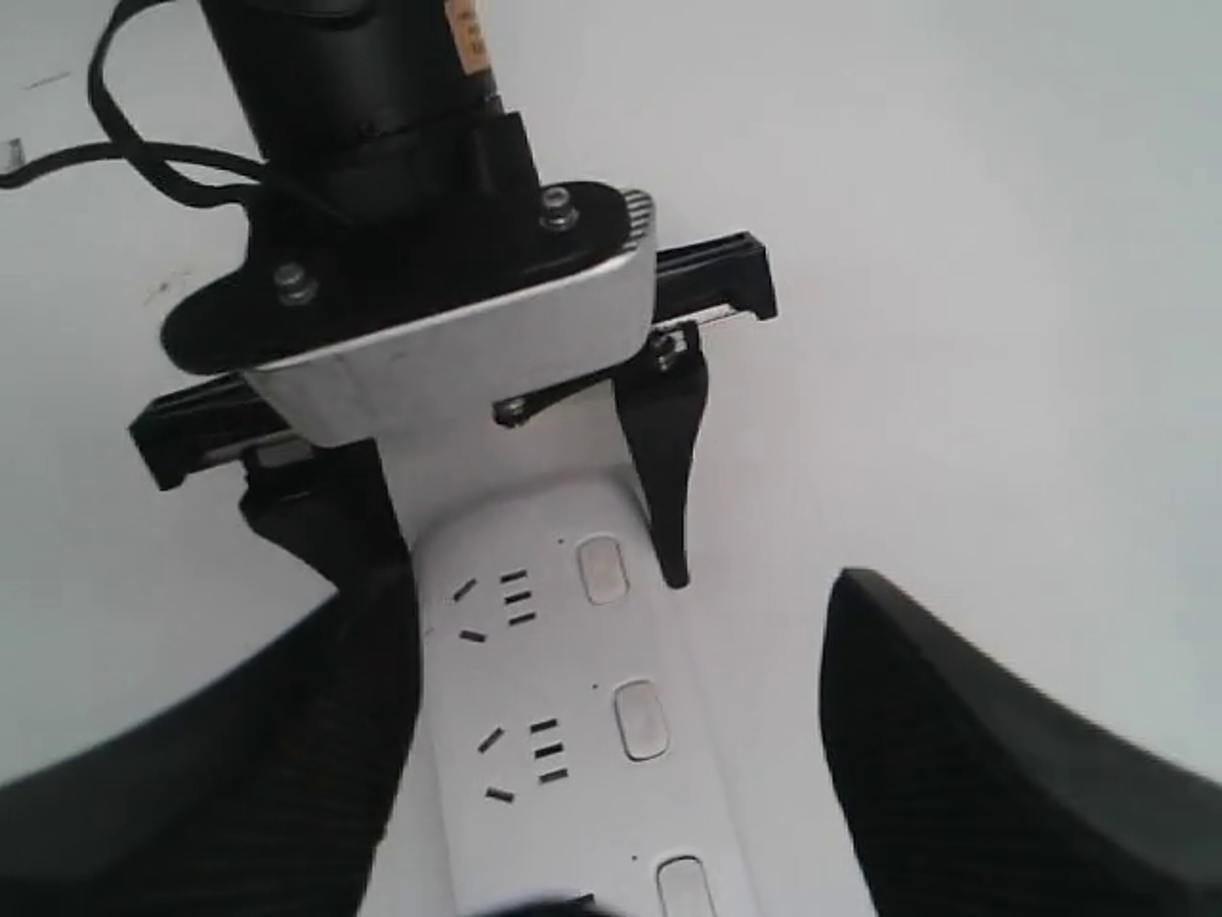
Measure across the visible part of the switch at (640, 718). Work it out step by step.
Physical size ≈ 2.0 cm
Edge pixels: (632, 683), (651, 759)
Apparent size = √((651 - 632)² + (759 - 683)²) = 78 px
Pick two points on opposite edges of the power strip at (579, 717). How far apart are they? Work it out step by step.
Physical size ≈ 7.2 cm
Edge pixels: (435, 754), (698, 688)
Apparent size = √((698 - 435)² + (754 - 688)²) = 271 px
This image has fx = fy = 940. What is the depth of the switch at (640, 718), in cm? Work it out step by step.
Depth = focal length × physical size / apparent size = 940 × 2.0 / 78 = 24.1 cm
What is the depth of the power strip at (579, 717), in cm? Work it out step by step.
Depth = focal length × physical size / apparent size = 940 × 7.2 / 271 = 25.0 cm
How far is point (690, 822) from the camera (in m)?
0.24
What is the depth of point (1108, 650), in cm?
26.8
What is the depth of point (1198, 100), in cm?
34.6
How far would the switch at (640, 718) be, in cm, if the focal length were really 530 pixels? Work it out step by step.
Depth = focal length × physical size / apparent size = 530 × 2.0 / 78 = 13.6 cm
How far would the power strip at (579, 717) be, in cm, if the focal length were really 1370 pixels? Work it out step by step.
Depth = focal length × physical size / apparent size = 1370 × 7.2 / 271 = 36.4 cm
